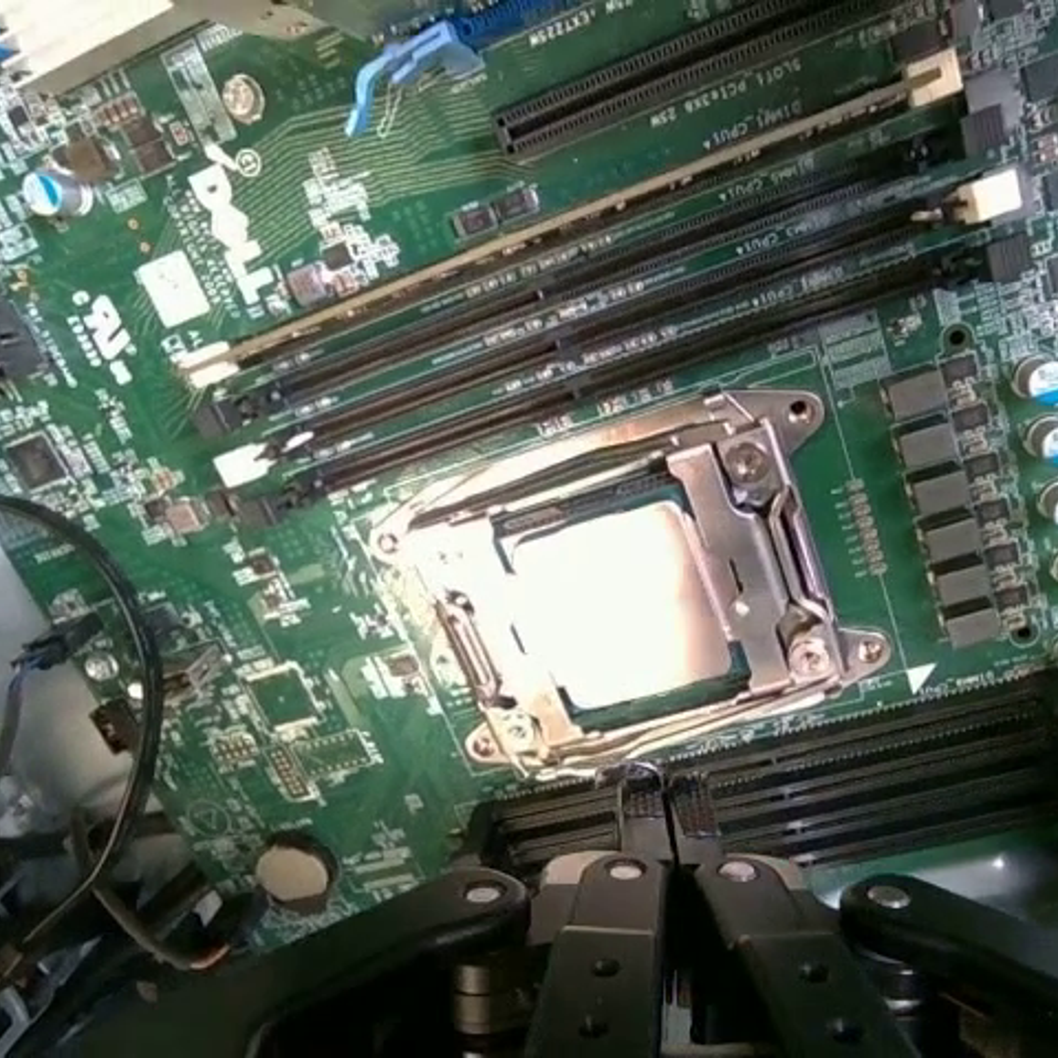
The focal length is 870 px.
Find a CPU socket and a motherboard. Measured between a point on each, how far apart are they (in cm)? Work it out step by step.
CPU socket: pixel (622, 578), depth ≈ 18.4 cm
Motherboard: pixel (554, 395), depth ≈ 17.6 cm
Difference across the image ≈ 4.0 cm
Depth difference = 18.4 - 17.6 = 0.8 cm
Distance = √(difference across the image² + depth difference²) = √(4.0² + 0.8²) = 4.1 cm
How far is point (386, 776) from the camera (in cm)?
22.2
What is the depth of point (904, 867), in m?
0.211
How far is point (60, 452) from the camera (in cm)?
19.9
